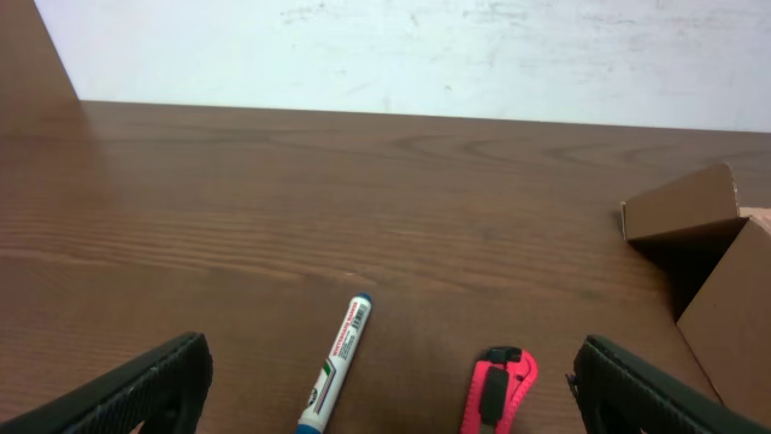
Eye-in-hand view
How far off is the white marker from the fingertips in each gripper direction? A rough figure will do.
3 cm left, then 12 cm down, then 10 cm forward.

